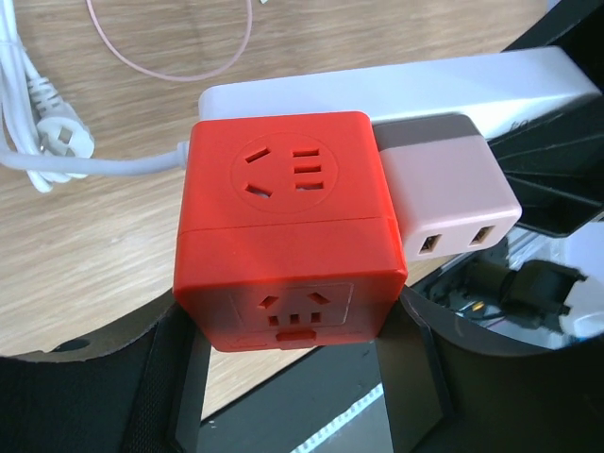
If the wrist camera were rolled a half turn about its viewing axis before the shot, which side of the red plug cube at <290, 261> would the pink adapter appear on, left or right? left
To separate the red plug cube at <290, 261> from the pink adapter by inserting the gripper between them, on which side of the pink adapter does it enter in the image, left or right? left
